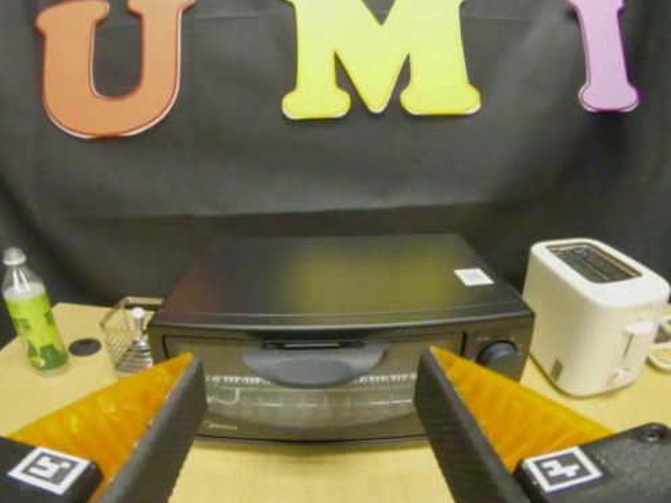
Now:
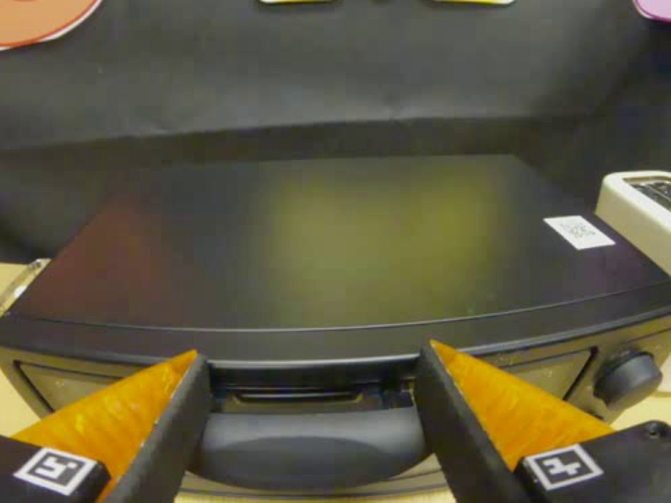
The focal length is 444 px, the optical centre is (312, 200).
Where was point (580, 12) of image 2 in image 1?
[533, 115]
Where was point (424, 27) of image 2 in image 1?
[409, 134]
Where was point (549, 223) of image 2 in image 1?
[457, 272]
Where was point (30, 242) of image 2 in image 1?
[100, 290]
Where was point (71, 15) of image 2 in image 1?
[146, 118]
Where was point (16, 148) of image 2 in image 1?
[98, 215]
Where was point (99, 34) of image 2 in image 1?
[167, 133]
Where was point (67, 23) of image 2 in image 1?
[142, 124]
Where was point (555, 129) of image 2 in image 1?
[510, 208]
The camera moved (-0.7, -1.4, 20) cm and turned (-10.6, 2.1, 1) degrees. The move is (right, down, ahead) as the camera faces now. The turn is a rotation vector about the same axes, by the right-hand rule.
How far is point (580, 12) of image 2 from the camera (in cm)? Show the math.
Match in image 1: (533, 115)
Lens distortion: too large to triangulate
Estimated depth ≈ 48.2 cm
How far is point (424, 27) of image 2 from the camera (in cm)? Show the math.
Match in image 1: (409, 134)
Lens distortion: too large to triangulate
Estimated depth ≈ 48.8 cm
